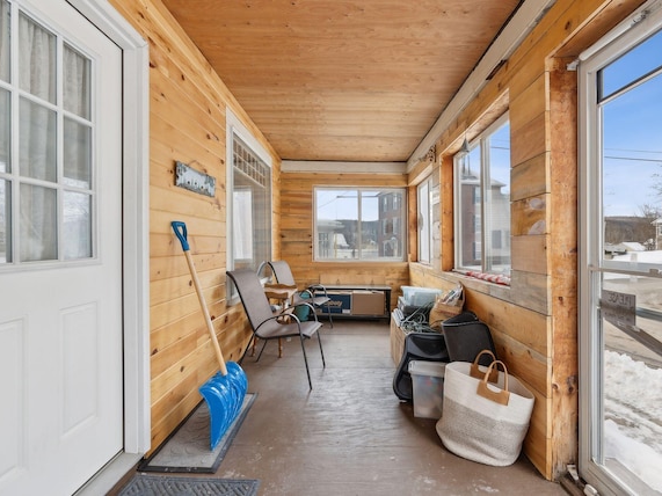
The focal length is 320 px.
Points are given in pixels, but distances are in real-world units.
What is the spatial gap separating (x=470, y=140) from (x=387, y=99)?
2.68 feet

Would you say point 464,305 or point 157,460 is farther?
point 464,305

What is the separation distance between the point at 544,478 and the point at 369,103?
2920mm

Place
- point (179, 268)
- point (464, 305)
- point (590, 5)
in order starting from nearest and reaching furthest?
point (590, 5)
point (179, 268)
point (464, 305)

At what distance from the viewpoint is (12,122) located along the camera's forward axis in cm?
116

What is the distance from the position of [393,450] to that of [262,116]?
3129 millimetres

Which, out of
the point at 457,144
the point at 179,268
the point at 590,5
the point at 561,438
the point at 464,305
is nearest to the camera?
the point at 590,5

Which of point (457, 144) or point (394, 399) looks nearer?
point (394, 399)

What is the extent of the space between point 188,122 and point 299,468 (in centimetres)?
214

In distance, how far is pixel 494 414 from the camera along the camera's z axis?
5.10 feet

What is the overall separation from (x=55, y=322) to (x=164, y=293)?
55cm

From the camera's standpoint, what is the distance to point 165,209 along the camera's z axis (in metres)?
1.85

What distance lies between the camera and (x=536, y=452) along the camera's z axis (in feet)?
5.12

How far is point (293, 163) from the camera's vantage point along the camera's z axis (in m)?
5.04

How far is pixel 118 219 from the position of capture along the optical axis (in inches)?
63.9

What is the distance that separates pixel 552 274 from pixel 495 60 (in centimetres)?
139

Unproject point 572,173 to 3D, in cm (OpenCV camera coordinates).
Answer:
(117, -36, 148)

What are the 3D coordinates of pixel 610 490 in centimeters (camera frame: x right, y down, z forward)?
(120, 104, 131)

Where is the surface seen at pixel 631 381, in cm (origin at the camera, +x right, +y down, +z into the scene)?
(127, 56, 128)

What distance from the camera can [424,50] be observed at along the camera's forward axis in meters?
2.09

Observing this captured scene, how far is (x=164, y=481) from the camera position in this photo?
5.09 ft

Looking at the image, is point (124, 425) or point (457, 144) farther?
point (457, 144)

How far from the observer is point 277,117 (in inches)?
132
